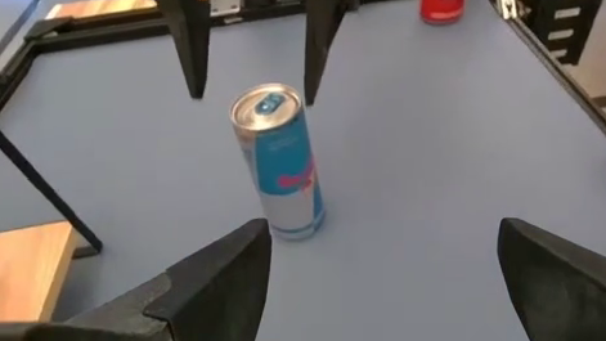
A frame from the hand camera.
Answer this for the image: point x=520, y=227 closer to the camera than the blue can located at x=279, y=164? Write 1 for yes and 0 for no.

1

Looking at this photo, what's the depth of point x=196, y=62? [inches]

12.0 inches

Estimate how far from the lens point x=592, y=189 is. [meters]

0.379 meters

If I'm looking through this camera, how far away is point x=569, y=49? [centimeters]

78.7 centimeters

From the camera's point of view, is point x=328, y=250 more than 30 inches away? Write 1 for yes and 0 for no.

0

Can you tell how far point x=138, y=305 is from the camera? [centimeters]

6.6 centimeters

